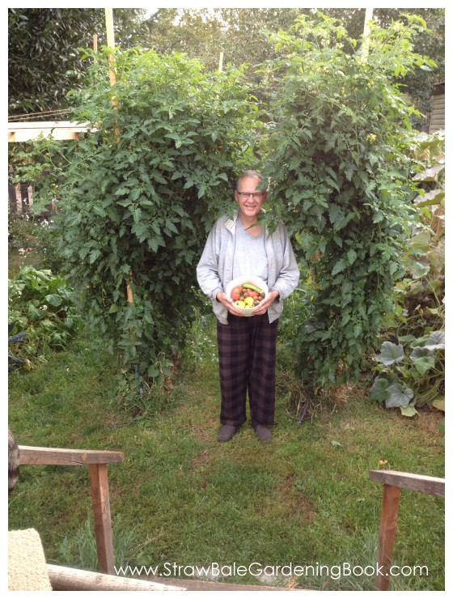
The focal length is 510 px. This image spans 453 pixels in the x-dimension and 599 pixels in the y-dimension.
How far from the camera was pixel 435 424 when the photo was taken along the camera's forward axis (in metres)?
3.42

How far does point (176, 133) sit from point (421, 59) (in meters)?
1.28

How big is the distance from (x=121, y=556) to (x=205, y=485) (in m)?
0.68

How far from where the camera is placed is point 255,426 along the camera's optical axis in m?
3.38

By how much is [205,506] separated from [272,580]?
0.55 meters

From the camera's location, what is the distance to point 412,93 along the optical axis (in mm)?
16188

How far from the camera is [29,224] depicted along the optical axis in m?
7.45

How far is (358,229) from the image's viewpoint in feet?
9.89

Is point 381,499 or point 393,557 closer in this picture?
point 393,557

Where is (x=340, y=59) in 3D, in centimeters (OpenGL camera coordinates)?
(56, 118, -252)

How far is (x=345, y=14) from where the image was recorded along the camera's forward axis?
14398mm

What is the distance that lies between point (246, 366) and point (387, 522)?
57.9 inches

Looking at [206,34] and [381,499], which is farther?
[206,34]

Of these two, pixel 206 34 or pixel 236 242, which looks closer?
pixel 236 242

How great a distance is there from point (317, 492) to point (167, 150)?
208 cm

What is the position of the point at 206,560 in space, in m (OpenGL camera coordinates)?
(-0.09, -1.23, -2.41)

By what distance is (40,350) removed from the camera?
446 cm

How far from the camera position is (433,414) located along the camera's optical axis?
11.6 feet

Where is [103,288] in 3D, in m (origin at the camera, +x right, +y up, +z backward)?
(-0.82, 0.07, -3.41)

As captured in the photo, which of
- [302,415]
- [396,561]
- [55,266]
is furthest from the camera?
[55,266]

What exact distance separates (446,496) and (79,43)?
7495 millimetres

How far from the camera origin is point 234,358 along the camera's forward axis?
3.19m

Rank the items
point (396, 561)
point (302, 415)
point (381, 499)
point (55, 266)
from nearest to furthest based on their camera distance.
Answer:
point (396, 561)
point (381, 499)
point (302, 415)
point (55, 266)
